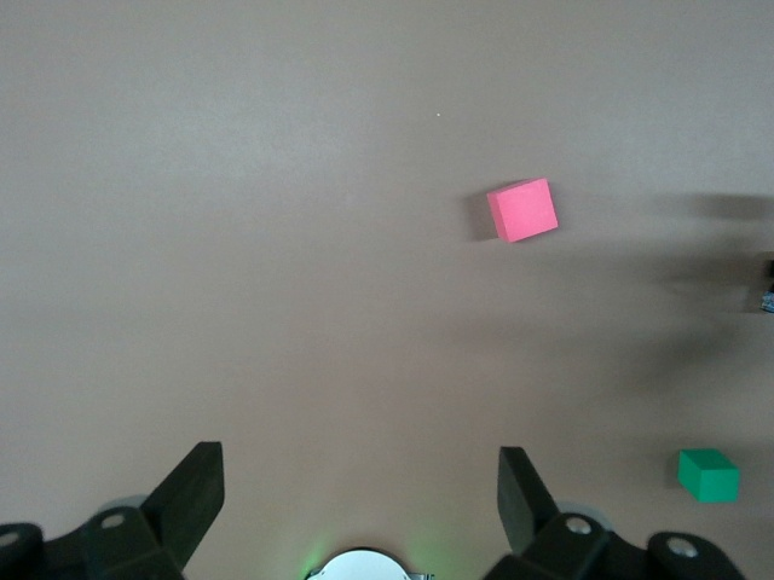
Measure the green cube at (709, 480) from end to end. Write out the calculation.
True span: about 7.2 cm
Endpoints: (709, 448), (709, 502)
Apparent span = 502 - 448 = 54 px
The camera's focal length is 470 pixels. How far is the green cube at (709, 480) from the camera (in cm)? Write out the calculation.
Distance = focal length * true span / apparent span = 470 * 7.2 / 54 = 62.7 cm
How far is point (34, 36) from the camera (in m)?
0.565
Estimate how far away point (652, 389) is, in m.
0.645
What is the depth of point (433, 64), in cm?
55.9
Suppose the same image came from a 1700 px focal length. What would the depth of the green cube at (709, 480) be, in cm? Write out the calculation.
Distance = focal length * true span / apparent span = 1700 * 7.2 / 54 = 226.7 cm
